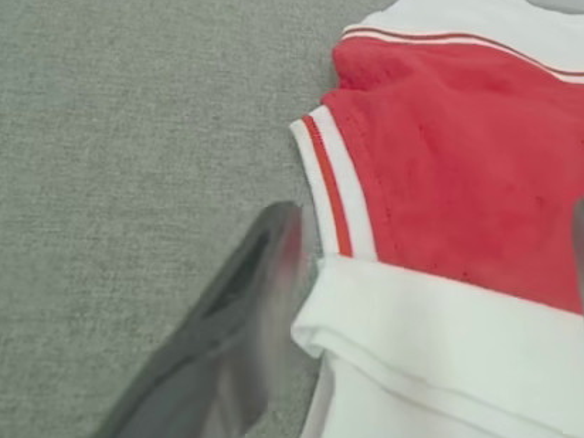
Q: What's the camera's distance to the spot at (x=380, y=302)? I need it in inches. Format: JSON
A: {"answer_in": 6.9}
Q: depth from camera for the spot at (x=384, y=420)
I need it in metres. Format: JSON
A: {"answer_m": 0.157}
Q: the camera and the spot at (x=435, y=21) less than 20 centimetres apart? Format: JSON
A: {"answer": false}
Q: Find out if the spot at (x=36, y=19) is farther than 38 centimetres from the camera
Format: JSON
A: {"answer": false}
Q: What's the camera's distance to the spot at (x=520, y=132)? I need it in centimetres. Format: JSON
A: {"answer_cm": 23.5}
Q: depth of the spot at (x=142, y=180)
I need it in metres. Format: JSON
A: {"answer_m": 0.206}
